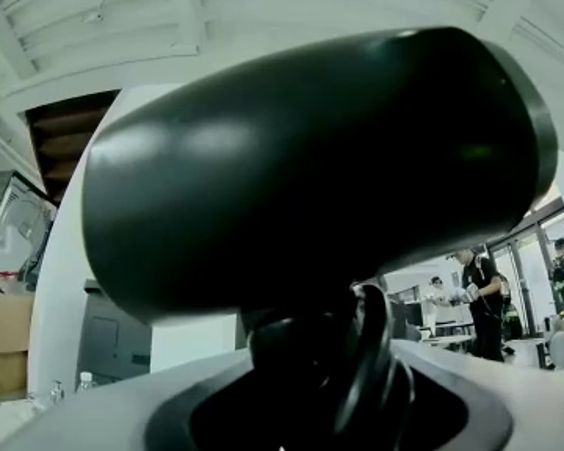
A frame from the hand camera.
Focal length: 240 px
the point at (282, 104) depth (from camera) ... 6 cm.
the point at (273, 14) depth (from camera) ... 125 cm.
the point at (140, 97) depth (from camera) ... 148 cm.
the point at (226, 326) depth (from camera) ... 73 cm.
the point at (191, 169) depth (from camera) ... 6 cm.
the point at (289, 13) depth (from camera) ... 123 cm.
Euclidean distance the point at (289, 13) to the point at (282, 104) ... 177 cm.
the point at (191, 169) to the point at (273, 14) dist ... 178 cm.
